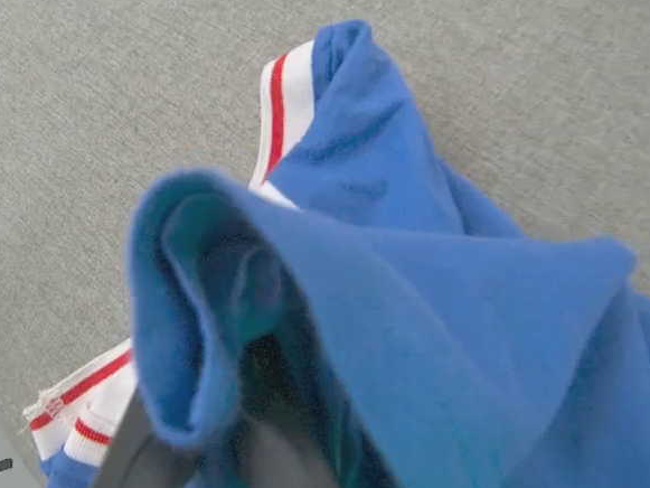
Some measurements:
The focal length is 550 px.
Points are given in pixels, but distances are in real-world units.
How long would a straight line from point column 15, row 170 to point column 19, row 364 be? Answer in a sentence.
From point column 15, row 170 to point column 19, row 364 it is 91 mm.

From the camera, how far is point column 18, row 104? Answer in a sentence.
The camera is separated from point column 18, row 104 by 251 mm.

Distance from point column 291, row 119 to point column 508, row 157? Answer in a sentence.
The direct distance between point column 508, row 157 and point column 291, row 119 works out to 75 mm.

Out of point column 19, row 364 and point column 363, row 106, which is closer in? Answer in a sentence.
Point column 19, row 364 and point column 363, row 106 differ in depth, and the closer of them is point column 363, row 106.

